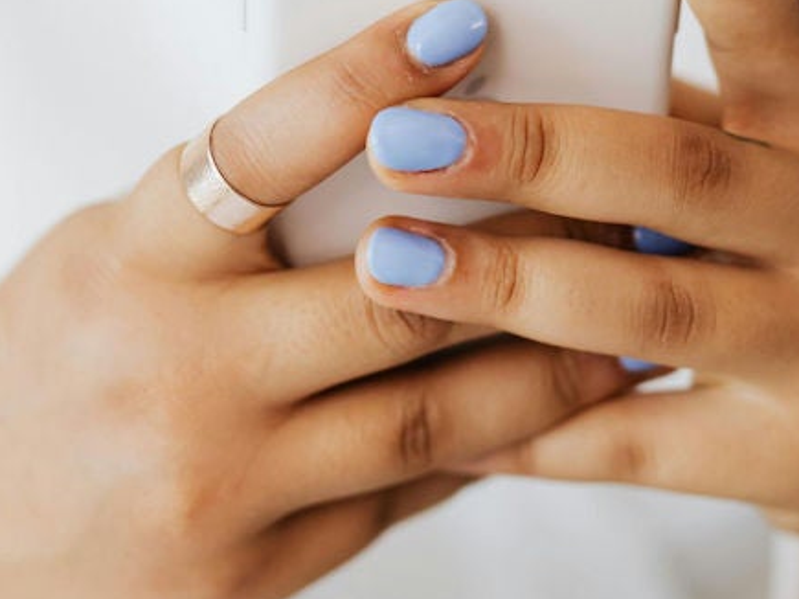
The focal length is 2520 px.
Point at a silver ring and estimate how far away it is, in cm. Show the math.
Position in the image: (219, 190)
Endpoints: (184, 149), (252, 230)
Size in the image = √((252 - 184)² + (230 - 149)²) = 106 px
Actual size ≈ 1.7 cm
Depth = focal length × actual size / size in the image = 2520 × 1.7 / 106 = 40.4 cm
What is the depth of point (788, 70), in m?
0.42
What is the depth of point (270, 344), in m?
0.43
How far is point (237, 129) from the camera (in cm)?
40.8
